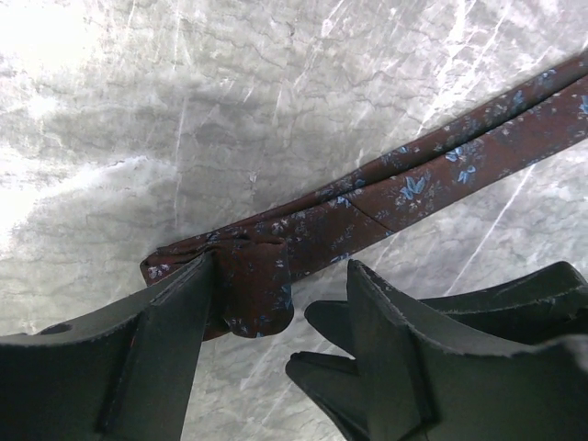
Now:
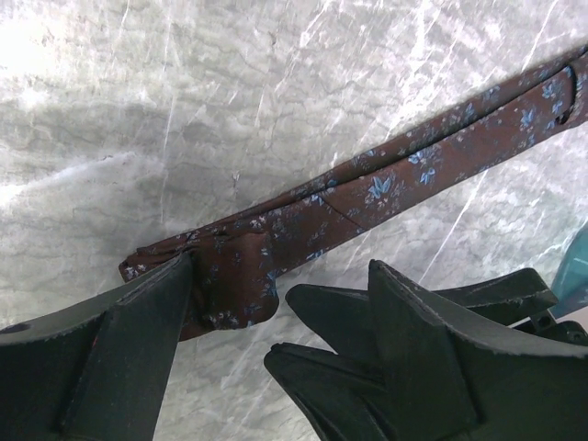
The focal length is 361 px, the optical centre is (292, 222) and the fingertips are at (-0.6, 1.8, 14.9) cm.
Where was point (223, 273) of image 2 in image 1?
[237, 280]
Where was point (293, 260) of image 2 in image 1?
[316, 263]
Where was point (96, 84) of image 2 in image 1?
[105, 87]
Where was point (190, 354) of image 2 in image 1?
[208, 356]
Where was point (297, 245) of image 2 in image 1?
[320, 249]
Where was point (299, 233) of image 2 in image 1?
[322, 237]
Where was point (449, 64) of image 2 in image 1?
[494, 46]
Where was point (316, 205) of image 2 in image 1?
[342, 207]
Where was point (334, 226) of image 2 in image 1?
[361, 229]
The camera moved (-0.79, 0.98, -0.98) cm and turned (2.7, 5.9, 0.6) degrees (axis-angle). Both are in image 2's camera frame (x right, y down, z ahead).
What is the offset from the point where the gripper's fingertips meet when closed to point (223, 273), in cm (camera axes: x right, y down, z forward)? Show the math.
Match in image 1: (237, 280)
Lens distortion: small
Without the rotation = (237, 280) rotated by (-2.7, -5.9, -0.6) degrees = (198, 300)
Parallax in y = 300 − 273 = 27 px
Pixels from centre = 300 − 222 = 78 px
Depth = (focal length × move down − pixels from centre × move ahead) / parallax = (361 × 0.98 − 78 × (-0.98)) / 27 = (353.78 − (-76.44)) / 27 = 430.22 / 27 = 15.9 cm
Right of the camera = (x − centre x) × depth / focal length = (223 − 292) × 15.9 / 361 = -3.0 cm
Down from the camera = (y − centre y) × depth / focal length = (273 − 222) × 15.9 / 361 = 2.2 cm
From the fingertips = (right, down, depth) − fingertips = (-3.0, 2.2, 15.9) − (-0.6, 1.8, 14.9) = (-2.4, 0.4, 1.0) cm
Between the fingers? maybe
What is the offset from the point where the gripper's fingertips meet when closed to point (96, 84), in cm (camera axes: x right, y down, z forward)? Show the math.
Match in image 1: (105, 87)
Lens distortion: small
Without the rotation = (105, 87) rotated by (-2.7, -5.9, -0.6) degrees = (57, 101)
Parallax in x = 57 − 96 = -39 px
Pixels from centre = 57 − 292 = -235 px
Depth = (focal length × move right − pixels from centre × move ahead) / parallax = (361 × (-0.79) − (-235) × (-0.98)) / (-39) = (-285.19 − 230.3) / (-39) = -515.49 / (-39) = 13.2 cm
Right of the camera = (x − centre x) × depth / focal length = (96 − 292) × 13.2 / 361 = -7.2 cm
Down from the camera = (y − centre y) × depth / focal length = (84 − 222) × 13.2 / 361 = -5.0 cm
From the fingertips = (right, down, depth) − fingertips = (-7.2, -5.0, 13.2) − (-0.6, 1.8, 14.9) = (-6.6, -6.8, -1.7) cm
Between the fingers? no
